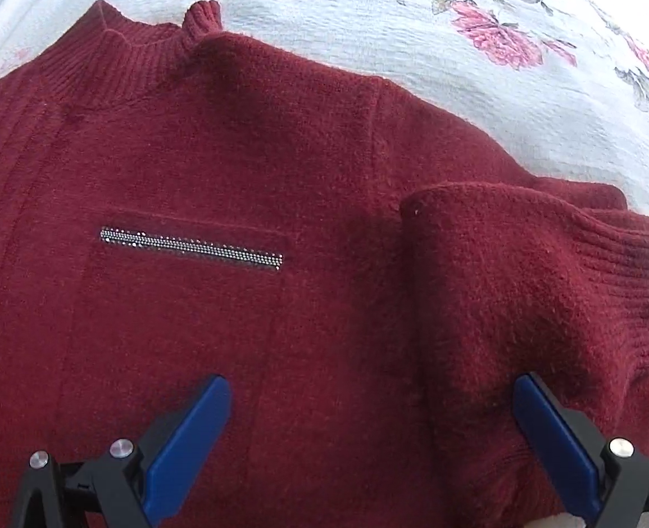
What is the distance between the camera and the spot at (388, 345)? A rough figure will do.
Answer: 12 cm
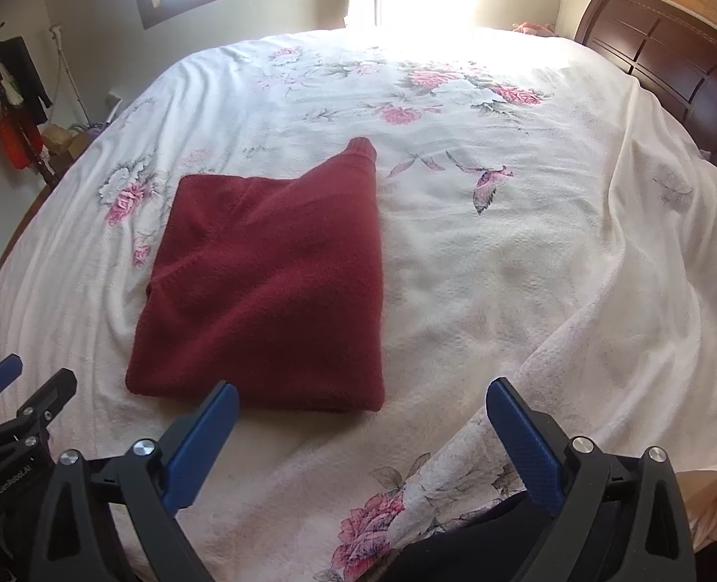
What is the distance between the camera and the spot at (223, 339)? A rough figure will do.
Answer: 23 cm
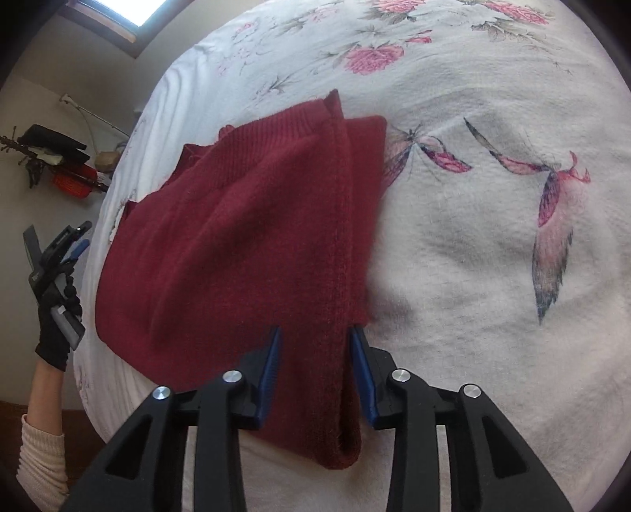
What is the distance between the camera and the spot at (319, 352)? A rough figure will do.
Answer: 12 cm
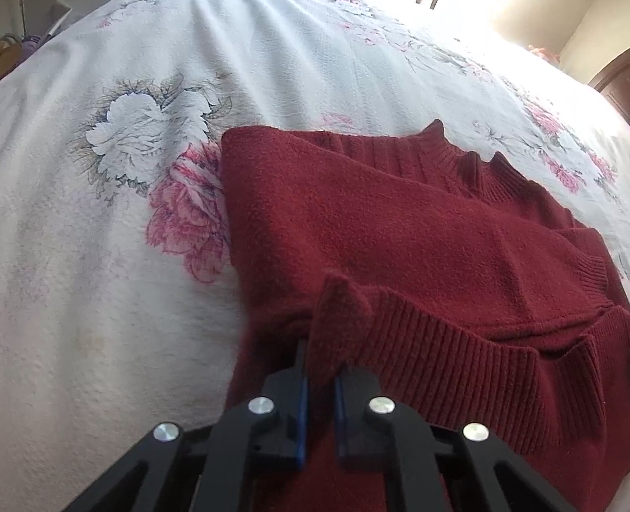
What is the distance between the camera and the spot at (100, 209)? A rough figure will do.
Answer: 17 cm
